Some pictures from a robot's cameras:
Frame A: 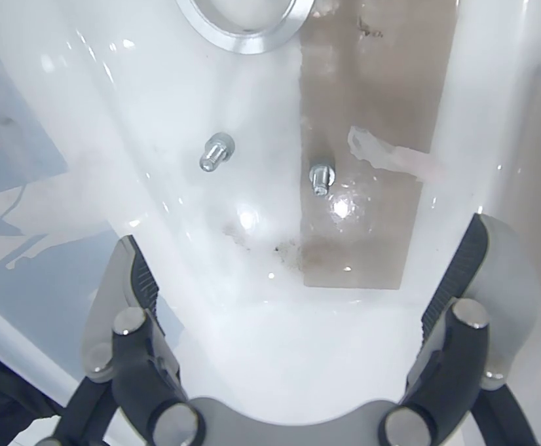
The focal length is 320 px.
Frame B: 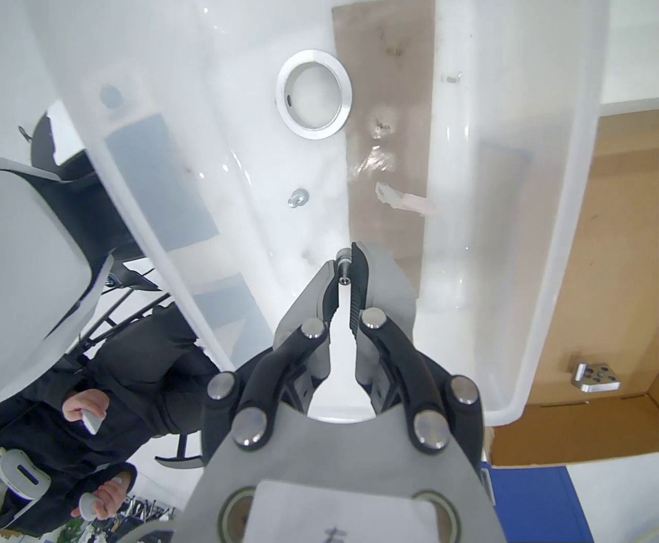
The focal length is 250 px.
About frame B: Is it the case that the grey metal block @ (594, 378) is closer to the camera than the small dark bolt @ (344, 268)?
No

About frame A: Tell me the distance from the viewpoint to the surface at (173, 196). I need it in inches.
Around 7.0 inches

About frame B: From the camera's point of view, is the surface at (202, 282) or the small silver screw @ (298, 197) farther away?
The small silver screw @ (298, 197)

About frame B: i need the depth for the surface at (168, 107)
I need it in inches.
Around 6.5 inches

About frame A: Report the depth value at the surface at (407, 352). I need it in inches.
Around 9.7 inches

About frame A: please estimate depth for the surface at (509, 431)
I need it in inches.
Around 2.8 inches

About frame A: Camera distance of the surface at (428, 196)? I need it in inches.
Around 6.1 inches

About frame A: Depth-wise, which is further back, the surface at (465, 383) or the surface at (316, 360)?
The surface at (316, 360)

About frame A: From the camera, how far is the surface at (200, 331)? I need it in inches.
Around 10.4 inches

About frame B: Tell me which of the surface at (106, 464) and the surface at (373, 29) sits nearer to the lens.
The surface at (373, 29)

